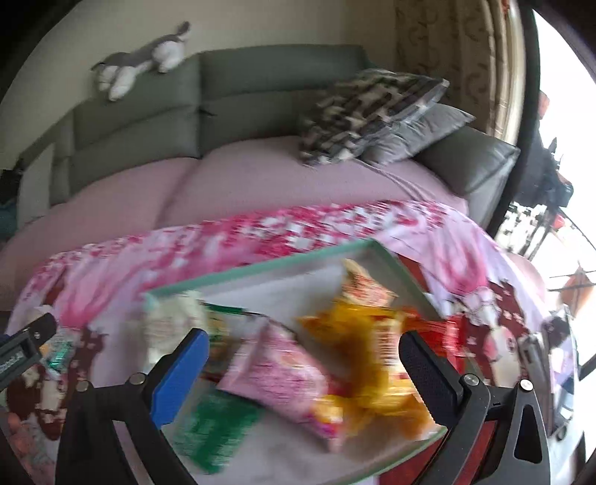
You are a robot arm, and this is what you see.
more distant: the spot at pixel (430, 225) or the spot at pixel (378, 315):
The spot at pixel (430, 225)
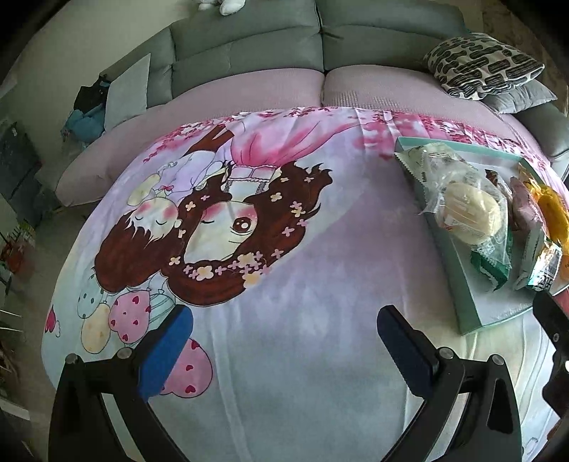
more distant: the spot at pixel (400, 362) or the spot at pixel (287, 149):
The spot at pixel (287, 149)
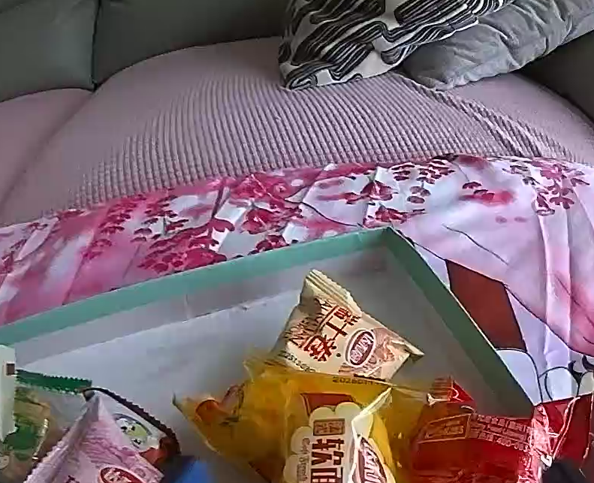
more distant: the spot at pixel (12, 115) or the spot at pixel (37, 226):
The spot at pixel (12, 115)
